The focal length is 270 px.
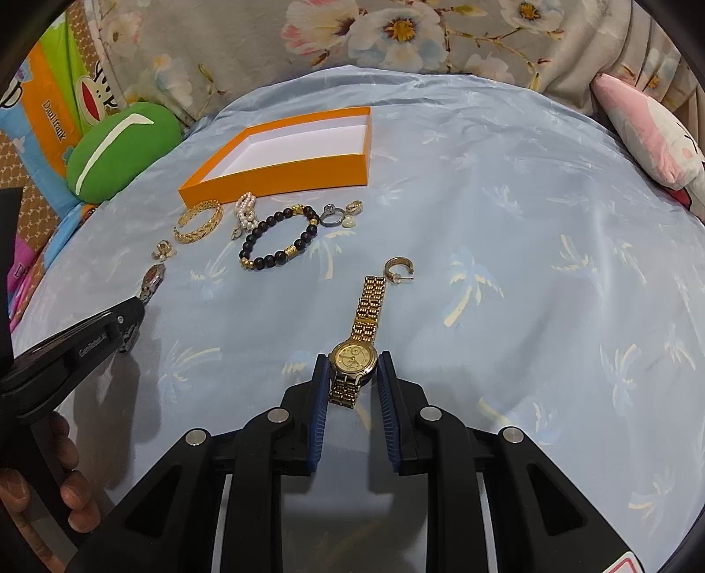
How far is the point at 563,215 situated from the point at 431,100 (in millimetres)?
362

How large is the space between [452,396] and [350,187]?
195 mm

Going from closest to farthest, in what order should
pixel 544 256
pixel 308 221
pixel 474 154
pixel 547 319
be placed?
pixel 547 319 < pixel 544 256 < pixel 308 221 < pixel 474 154

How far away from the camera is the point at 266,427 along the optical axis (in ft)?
0.230

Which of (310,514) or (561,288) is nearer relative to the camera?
(310,514)

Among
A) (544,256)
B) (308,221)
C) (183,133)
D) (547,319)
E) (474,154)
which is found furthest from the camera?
(183,133)

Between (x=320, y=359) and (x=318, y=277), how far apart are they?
0.067m

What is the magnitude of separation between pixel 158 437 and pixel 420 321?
0.531ft

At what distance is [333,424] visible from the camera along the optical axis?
0.365ft

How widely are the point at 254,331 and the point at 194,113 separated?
751mm

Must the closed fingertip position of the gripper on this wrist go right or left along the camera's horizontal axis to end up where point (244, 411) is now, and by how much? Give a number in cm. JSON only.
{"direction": "left", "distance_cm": 5.5}

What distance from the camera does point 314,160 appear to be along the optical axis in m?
0.215

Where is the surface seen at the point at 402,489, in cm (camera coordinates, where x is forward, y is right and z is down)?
(8.9, 1.9, 7.8)

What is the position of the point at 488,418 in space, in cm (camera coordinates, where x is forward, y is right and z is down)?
(10.2, 6.0, 5.4)

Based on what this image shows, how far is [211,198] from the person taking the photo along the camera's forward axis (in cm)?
24.8

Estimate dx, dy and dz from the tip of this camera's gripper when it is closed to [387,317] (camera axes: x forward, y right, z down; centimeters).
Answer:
(1.5, 1.7, -2.5)

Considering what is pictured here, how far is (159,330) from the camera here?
158 mm

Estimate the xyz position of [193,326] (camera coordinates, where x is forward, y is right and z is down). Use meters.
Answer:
(0.156, -0.105, 0.019)

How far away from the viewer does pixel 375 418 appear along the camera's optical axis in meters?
0.111

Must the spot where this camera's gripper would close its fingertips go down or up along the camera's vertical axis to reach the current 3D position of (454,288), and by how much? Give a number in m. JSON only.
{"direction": "up", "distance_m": 0.041}

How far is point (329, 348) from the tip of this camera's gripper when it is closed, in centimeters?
1.8

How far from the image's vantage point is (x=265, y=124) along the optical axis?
359 mm

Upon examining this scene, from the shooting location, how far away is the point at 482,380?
0.114 m

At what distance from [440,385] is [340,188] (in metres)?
0.191

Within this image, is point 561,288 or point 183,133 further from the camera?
point 183,133

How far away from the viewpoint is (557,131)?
334 mm

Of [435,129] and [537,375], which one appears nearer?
[537,375]
